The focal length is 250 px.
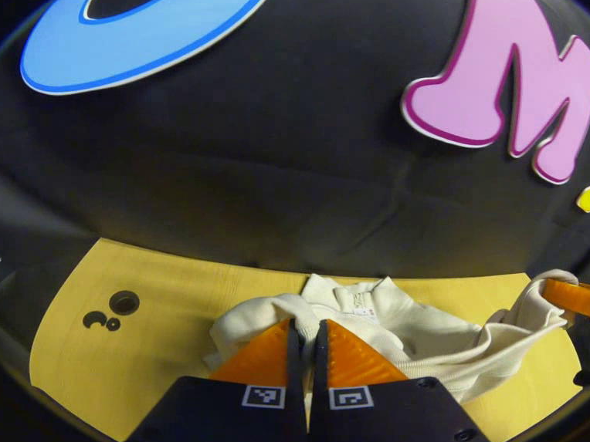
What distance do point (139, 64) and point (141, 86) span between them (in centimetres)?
2.3

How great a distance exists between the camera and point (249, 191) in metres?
0.240

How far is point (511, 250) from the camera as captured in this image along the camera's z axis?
1.153 ft

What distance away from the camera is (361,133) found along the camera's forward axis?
0.179m

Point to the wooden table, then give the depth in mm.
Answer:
(157,345), 261 mm

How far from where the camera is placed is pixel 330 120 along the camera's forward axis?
0.173 metres

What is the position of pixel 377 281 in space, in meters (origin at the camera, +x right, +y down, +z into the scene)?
(0.146, 0.124, 0.415)

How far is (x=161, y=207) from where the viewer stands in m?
0.265

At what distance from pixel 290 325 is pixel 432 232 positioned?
0.841ft

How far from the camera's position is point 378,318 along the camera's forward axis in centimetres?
36.2

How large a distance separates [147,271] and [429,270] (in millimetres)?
505

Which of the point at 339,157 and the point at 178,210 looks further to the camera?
the point at 178,210

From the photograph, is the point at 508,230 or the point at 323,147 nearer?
the point at 323,147

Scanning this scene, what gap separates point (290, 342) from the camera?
0.100 metres

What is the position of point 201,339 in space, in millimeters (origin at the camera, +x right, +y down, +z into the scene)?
(-131, 186, 289)

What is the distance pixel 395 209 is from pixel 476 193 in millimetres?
104

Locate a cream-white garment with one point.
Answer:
(428, 342)

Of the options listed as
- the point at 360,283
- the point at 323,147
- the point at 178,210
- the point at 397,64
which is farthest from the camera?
the point at 360,283

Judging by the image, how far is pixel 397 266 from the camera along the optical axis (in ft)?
1.239
